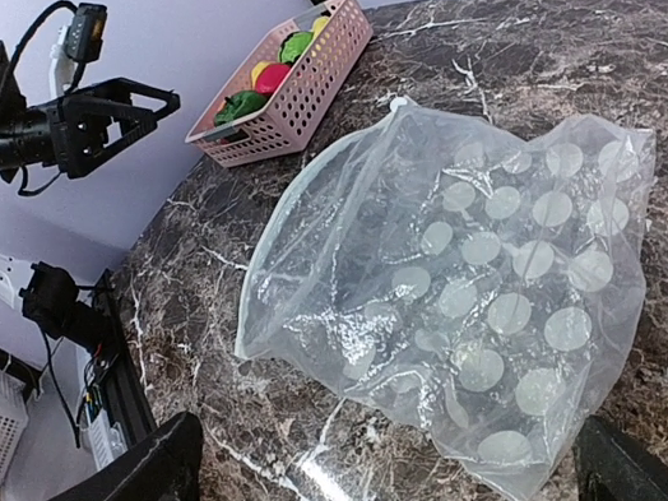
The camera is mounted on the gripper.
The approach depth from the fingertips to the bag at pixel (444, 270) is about eight inches.
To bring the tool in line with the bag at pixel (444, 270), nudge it right.
